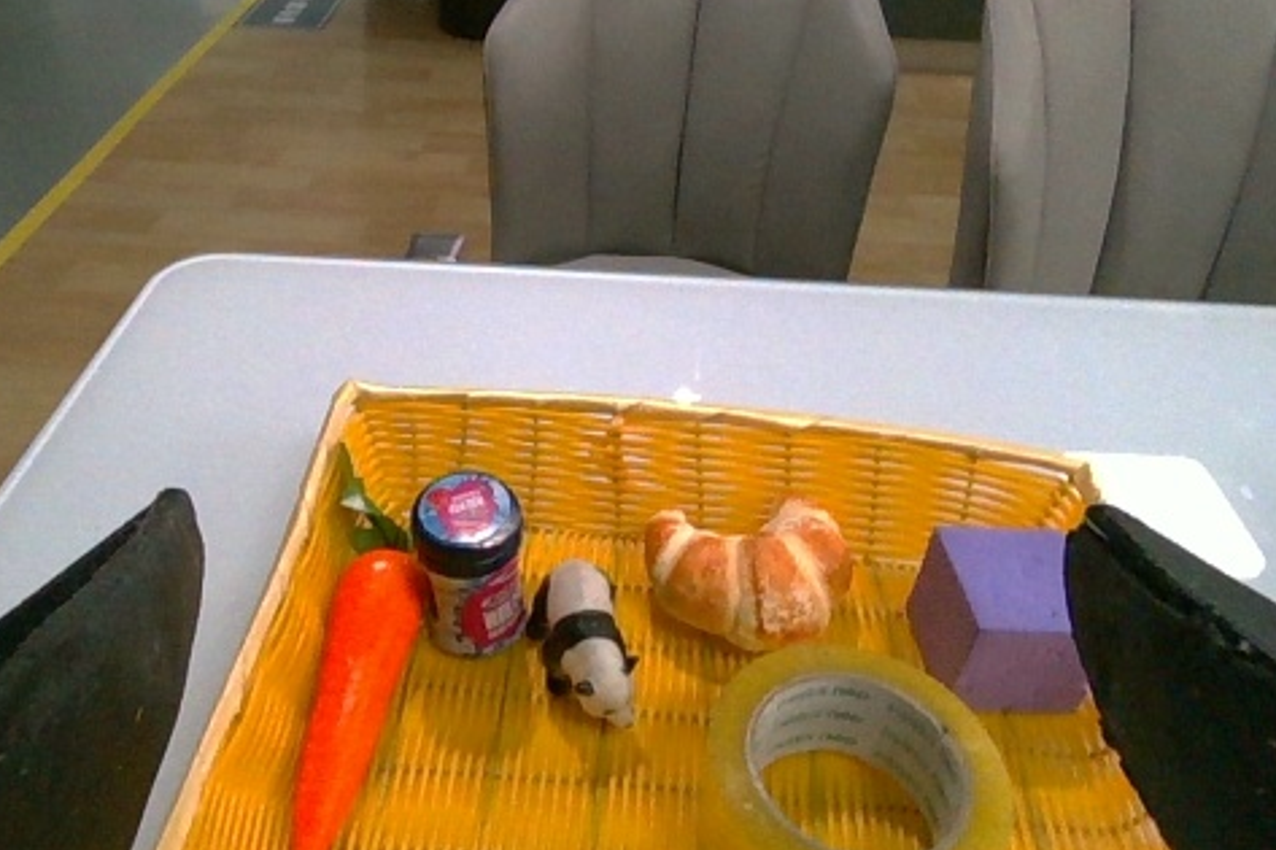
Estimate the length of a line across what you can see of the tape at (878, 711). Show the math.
Actual size ≈ 11.0 cm
Opposite edges: (702, 793), (1010, 793)
Size in the image = 1010 - 702 = 308 px
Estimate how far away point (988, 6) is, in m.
0.980
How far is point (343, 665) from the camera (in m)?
0.451
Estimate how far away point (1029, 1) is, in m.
0.977
